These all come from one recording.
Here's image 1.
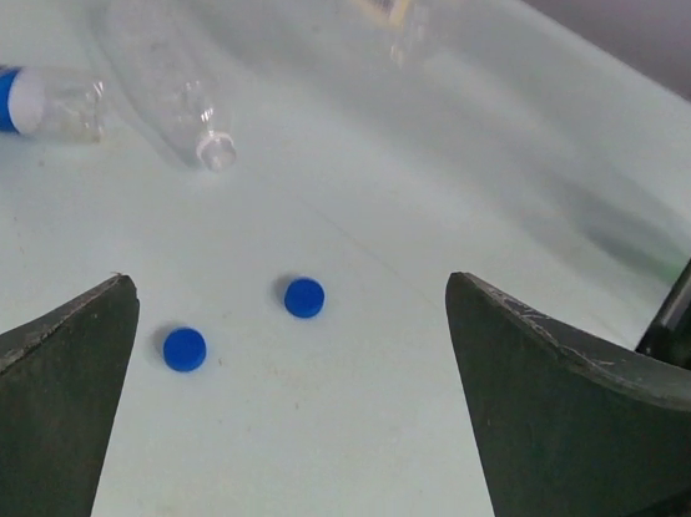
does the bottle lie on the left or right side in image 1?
left

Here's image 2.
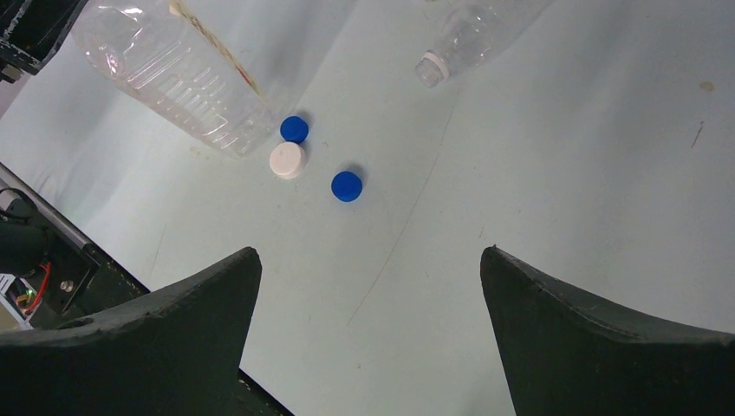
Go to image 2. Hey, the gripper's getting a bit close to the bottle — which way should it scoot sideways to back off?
right

